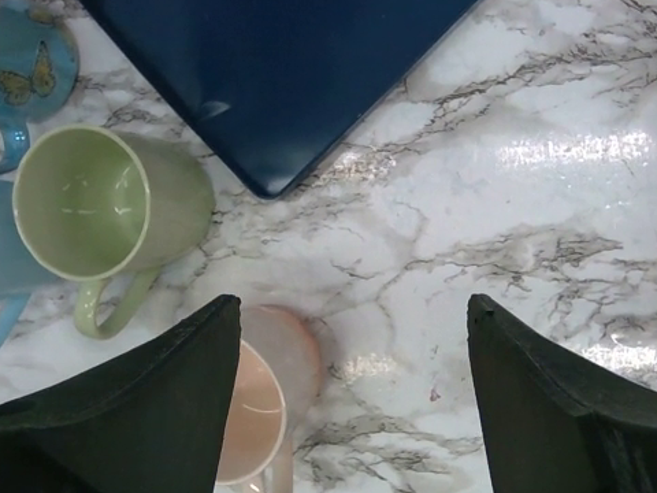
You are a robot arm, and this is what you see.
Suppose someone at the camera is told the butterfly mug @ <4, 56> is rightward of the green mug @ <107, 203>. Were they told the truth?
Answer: no
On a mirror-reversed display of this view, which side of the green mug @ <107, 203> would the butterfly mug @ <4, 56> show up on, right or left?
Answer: right
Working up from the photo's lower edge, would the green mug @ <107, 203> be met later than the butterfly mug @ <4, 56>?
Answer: no
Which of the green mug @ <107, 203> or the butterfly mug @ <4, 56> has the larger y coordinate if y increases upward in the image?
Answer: the butterfly mug
